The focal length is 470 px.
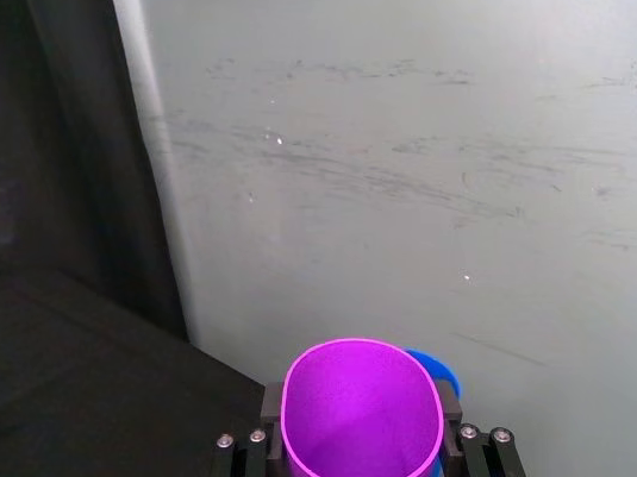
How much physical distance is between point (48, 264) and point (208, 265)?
0.307 meters

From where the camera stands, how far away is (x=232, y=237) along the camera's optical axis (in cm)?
91.0

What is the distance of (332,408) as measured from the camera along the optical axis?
17.2cm

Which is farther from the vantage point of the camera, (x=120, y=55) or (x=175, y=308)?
(x=175, y=308)

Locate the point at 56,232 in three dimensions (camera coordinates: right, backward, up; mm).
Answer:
(-447, -801, 10)

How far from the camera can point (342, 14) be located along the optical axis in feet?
1.912

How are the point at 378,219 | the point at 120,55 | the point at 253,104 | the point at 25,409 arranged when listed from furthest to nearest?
the point at 120,55
the point at 253,104
the point at 378,219
the point at 25,409

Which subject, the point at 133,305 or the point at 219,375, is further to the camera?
the point at 133,305

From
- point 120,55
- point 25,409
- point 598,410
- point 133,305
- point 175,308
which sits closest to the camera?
point 25,409

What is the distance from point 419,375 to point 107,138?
0.816 metres

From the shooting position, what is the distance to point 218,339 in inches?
43.22

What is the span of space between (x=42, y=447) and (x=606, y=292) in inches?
22.73

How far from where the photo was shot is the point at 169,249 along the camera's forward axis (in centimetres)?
102.7

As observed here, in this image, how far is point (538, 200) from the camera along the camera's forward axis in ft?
1.642

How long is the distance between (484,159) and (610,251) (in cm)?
16.1

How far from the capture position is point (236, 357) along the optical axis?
107.2 cm

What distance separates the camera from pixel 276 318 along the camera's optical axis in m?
0.907

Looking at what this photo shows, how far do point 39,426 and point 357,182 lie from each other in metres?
0.465

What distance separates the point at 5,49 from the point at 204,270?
52.7 cm

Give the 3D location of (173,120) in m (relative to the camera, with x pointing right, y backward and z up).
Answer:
(-0.278, -0.904, 0.225)

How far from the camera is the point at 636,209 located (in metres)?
0.442

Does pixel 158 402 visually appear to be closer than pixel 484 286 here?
Yes

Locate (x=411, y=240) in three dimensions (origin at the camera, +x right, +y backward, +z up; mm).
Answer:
(125, -630, -3)
